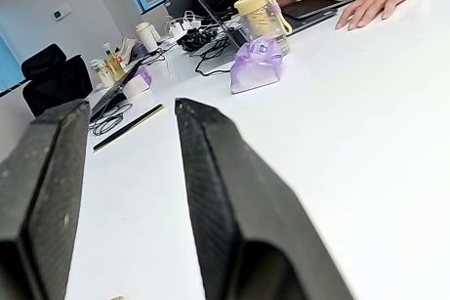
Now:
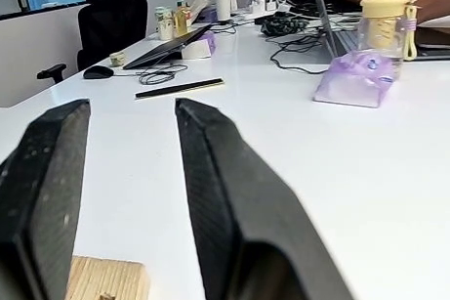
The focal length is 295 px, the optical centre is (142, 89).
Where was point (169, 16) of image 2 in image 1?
[104, 65]
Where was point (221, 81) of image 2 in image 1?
[161, 106]
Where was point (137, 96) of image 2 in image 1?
[94, 148]
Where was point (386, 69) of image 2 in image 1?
[274, 48]
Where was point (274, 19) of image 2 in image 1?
[189, 36]
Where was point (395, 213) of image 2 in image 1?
[301, 159]
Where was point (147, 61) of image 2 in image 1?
[97, 112]
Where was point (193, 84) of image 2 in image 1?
[140, 117]
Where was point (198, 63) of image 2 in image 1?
[141, 96]
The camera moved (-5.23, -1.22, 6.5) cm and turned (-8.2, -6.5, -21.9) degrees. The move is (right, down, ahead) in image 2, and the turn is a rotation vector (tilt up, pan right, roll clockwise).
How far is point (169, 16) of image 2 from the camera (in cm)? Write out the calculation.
In image 1: (104, 65)
Lens distortion: small
Without the rotation = (104, 65) rotated by (8.2, 6.5, 21.9) degrees = (156, 17)
Disparity in x = 156 - 169 = -13 px
Pixels from centre = 156 - 142 = 14 px
Depth = (focal length * move right - pixels from centre * move ahead) / disparity = (295 * (-5.23) - 14 * 6.5) / (-13) = (-1542.85 - 91) / (-13) = -1633.85 / (-13) = 125.7 cm
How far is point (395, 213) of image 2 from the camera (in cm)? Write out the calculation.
In image 1: (301, 159)
Lens distortion: small
Without the rotation = (301, 159) rotated by (8.2, 6.5, 21.9) degrees = (307, 181)
Disparity in x = 307 - 395 = -88 px
Pixels from centre = 307 - 142 = 165 px
Depth = (focal length * move right - pixels from centre * move ahead) / disparity = (295 * (-5.23) - 165 * 6.5) / (-88) = (-1542.85 - 1072.5) / (-88) = -2615.35 / (-88) = 29.7 cm
